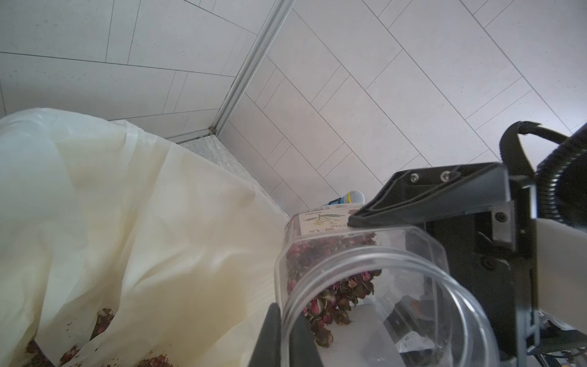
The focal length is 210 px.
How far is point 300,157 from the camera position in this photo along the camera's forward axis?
2.417 ft

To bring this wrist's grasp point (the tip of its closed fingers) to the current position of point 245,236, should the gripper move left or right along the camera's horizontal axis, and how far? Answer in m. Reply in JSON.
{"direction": "left", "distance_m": 0.045}

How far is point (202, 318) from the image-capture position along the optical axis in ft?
0.945

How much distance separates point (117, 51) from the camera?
346 mm

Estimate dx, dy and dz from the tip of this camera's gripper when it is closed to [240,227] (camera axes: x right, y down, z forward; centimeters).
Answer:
(-5.1, -1.3, 13.9)

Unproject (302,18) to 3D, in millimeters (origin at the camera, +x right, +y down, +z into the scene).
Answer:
(49, -457, 574)

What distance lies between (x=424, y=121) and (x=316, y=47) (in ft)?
1.178

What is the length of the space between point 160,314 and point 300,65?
0.659m

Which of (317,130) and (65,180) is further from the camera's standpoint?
(317,130)

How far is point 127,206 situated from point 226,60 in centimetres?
51.0

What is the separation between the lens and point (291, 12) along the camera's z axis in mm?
578

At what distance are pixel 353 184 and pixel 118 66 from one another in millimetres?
657

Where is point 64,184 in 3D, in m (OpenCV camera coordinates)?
(-0.155, -0.006, 0.144)

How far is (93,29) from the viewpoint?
0.301 meters

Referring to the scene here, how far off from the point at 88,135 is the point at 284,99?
0.601 metres

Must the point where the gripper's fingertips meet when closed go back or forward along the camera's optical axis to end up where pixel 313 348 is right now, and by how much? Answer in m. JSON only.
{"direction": "back", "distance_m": 0.029}

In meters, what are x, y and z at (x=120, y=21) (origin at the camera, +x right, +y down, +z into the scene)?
(-0.254, -0.249, 0.318)

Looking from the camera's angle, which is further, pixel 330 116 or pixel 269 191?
pixel 269 191

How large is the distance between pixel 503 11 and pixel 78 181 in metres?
0.773

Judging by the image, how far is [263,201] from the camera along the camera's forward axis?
23.0cm

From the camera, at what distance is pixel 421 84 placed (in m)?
0.537

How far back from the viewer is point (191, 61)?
480 mm

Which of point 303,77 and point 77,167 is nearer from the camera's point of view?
point 77,167

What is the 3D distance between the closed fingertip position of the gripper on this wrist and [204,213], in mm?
151

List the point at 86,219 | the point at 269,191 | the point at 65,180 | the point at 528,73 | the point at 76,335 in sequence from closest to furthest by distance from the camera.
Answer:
1. the point at 65,180
2. the point at 86,219
3. the point at 76,335
4. the point at 528,73
5. the point at 269,191

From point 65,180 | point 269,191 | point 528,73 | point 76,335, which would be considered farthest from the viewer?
point 269,191

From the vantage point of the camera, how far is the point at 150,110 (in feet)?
1.622
